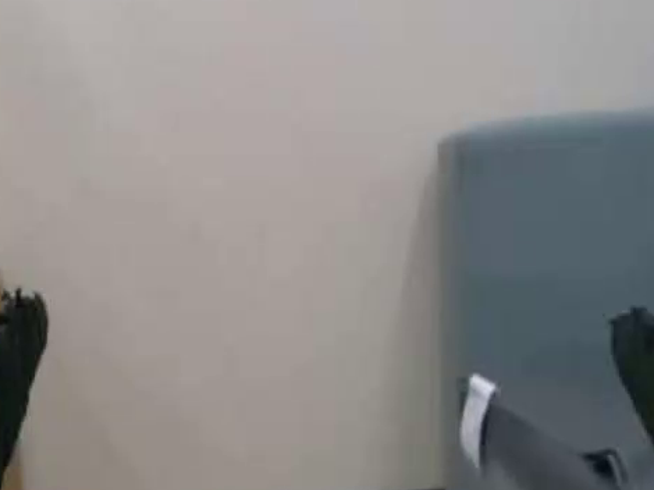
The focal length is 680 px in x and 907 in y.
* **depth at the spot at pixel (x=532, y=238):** 117 centimetres
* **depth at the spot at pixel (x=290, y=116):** 127 centimetres
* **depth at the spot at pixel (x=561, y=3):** 131 centimetres
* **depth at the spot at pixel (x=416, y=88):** 129 centimetres
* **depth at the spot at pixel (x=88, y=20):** 122 centimetres
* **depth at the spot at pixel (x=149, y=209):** 125 centimetres
